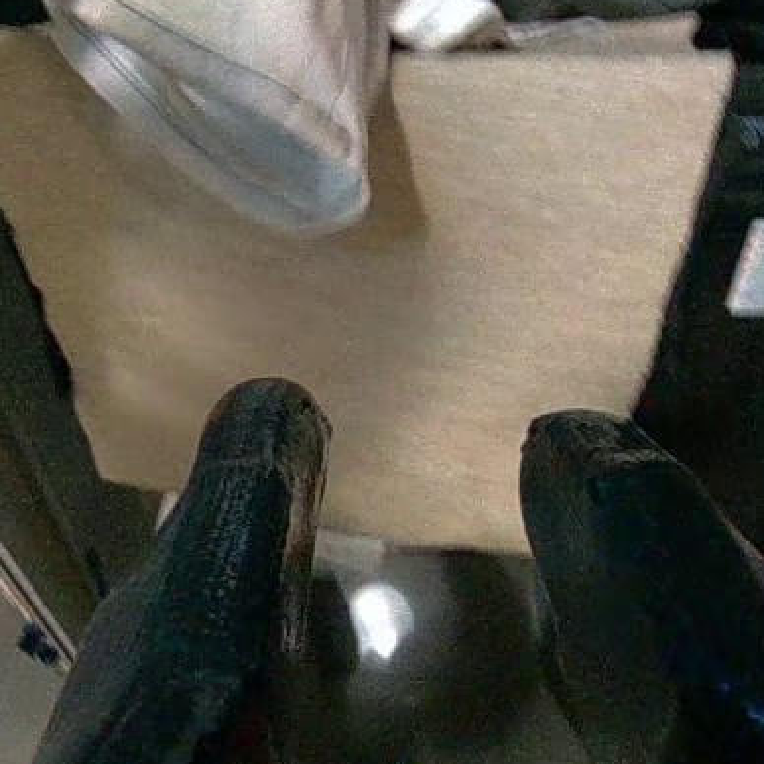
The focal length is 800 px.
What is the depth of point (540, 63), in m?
0.295
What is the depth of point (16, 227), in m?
0.404
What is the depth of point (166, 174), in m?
0.356
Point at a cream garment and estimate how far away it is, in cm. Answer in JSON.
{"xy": [495, 294], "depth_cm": 35.7}
